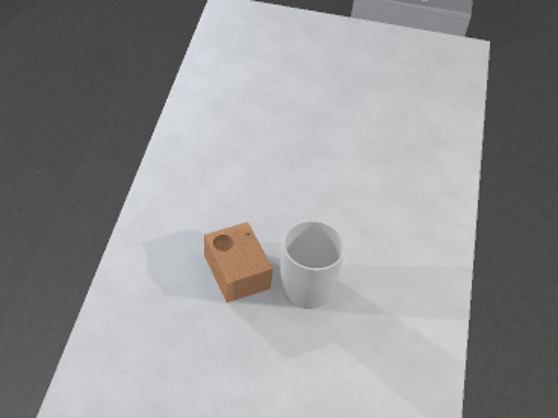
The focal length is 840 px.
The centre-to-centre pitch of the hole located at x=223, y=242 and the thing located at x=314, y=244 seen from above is 12.2 cm.
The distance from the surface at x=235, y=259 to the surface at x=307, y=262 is 11.2 cm.
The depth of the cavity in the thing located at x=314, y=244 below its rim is 9.4 cm.
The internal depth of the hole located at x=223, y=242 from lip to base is 1.1 cm.
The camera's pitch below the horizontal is 50 degrees.
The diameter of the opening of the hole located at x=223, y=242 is 2.8 cm.
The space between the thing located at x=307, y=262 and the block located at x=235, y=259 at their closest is 1.0 cm.
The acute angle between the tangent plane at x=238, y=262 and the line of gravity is 90 degrees.
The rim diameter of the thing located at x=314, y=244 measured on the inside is 7.5 cm.
